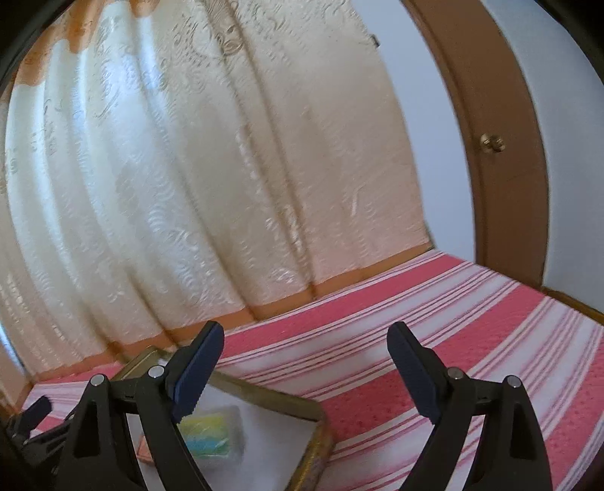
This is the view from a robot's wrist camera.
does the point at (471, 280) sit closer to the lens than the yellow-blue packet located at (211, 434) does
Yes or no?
no
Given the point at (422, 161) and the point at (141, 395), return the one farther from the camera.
the point at (422, 161)
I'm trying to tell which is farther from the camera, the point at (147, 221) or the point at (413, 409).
the point at (147, 221)
